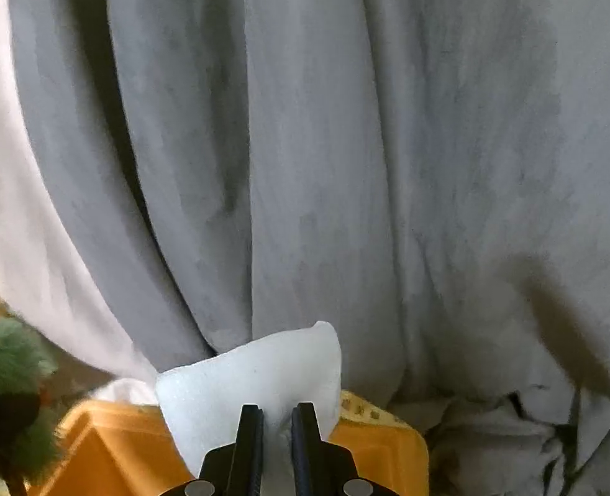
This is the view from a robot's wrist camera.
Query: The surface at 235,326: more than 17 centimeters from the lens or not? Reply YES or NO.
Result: YES
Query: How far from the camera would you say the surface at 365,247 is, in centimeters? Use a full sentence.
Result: Seen from the camera, the surface at 365,247 lies at a depth of 26.1 centimeters.
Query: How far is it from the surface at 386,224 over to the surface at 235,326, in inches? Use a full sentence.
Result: The surface at 235,326 lies at a distance from the surface at 386,224 of about 6.4 inches.
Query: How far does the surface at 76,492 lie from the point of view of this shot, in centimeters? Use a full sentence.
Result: The surface at 76,492 lies at roughly 22.8 centimeters from the camera.
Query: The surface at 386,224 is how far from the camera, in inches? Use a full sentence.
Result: The distance between the lens and the surface at 386,224 is 10.4 inches.
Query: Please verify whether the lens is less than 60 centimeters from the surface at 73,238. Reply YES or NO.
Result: YES
